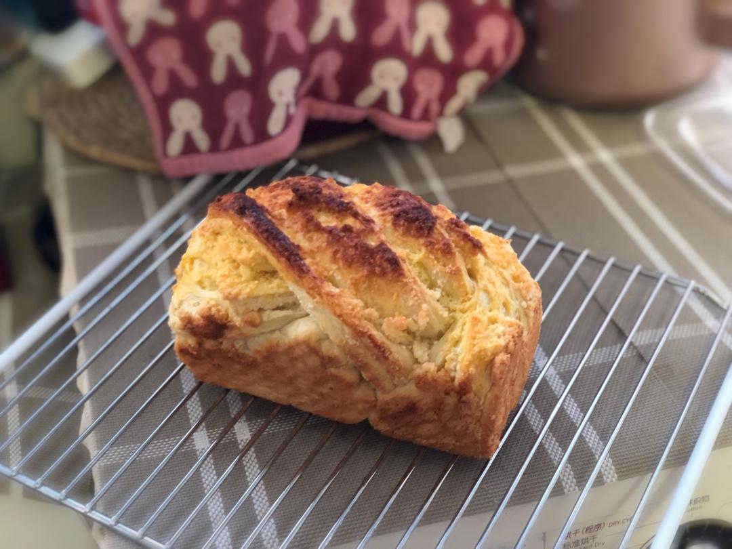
Query: Compute the depth of the baked bread loaf in camera coordinates. In centimetres, please.
Result: 52.2 cm
Query: How far does the spot at (341, 335) lie from the point of view of this shot? In centimetres, please.
Result: 52.7 cm
Query: Give the depth of the spot at (198, 273) relative to the camera. In centimetres, please.
Result: 55.5 cm
Query: The spot at (641, 367) and the woven rattan trivet: which of them is farther from the lens?
Result: The woven rattan trivet
Query: So how far away from us is the spot at (179, 213) in this picture? In centimetres, please.
Result: 71.1 cm
